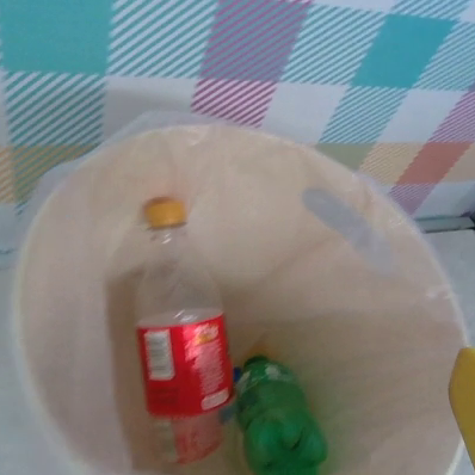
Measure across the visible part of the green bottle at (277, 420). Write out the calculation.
Actual size ~ 5.7 cm
Opposite edges: (240, 428), (309, 414)
Size in pixels = sqrt((309 - 240)**2 + (428 - 414)**2) = 70 px
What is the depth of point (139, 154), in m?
0.334
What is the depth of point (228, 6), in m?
0.402
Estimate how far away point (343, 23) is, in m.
0.446
